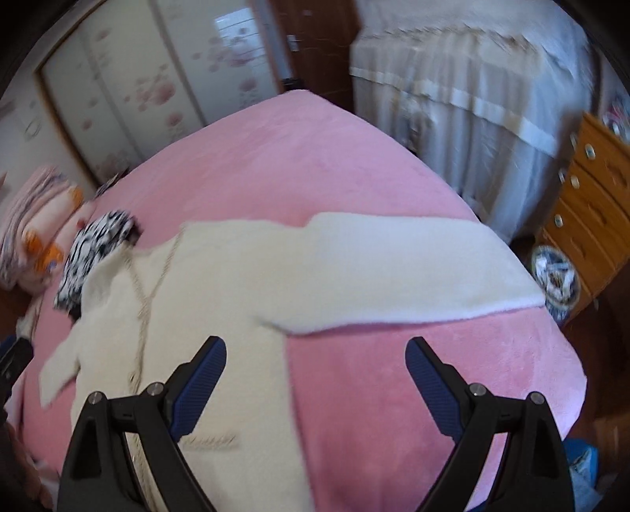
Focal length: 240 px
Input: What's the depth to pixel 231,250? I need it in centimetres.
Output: 37.3 centimetres
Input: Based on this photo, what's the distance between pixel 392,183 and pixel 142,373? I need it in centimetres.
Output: 51.1 centimetres
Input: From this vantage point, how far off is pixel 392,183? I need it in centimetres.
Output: 37.7 centimetres
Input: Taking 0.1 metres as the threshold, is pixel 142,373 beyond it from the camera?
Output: yes
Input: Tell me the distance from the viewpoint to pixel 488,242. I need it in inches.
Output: 10.7 inches
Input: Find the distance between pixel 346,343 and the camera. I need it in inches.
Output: 9.8 inches
